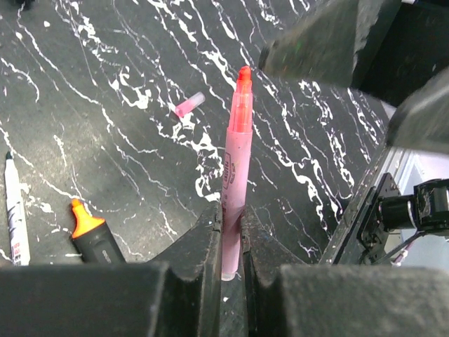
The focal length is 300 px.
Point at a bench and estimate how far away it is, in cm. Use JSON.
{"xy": [83, 56], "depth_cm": 28.0}
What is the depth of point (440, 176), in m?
0.756
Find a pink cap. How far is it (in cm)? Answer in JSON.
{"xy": [190, 105], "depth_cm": 34.0}
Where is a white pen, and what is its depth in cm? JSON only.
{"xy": [16, 211], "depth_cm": 21.8}
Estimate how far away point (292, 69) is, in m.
0.136
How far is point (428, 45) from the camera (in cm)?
14.7
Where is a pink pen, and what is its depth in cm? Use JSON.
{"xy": [236, 157], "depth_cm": 12.9}
